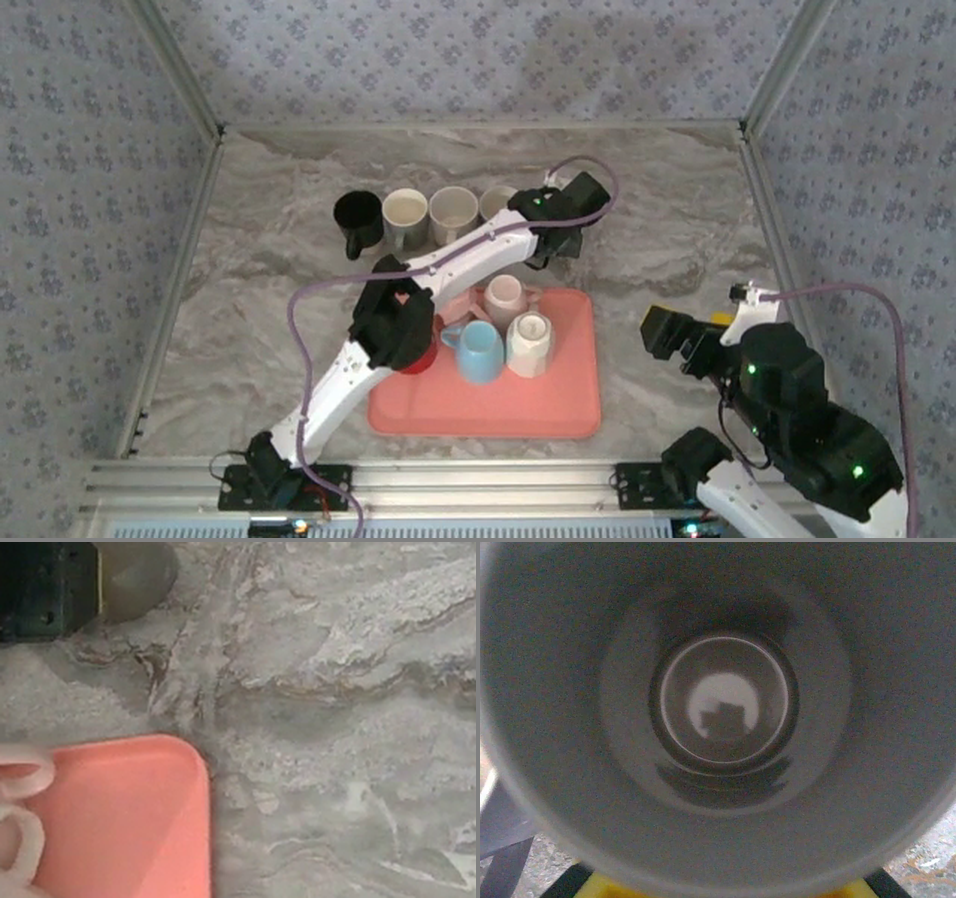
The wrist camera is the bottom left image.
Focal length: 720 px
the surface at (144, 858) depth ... 396 millimetres
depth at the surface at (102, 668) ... 471 millimetres
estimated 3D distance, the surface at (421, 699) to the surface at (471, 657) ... 36 millimetres
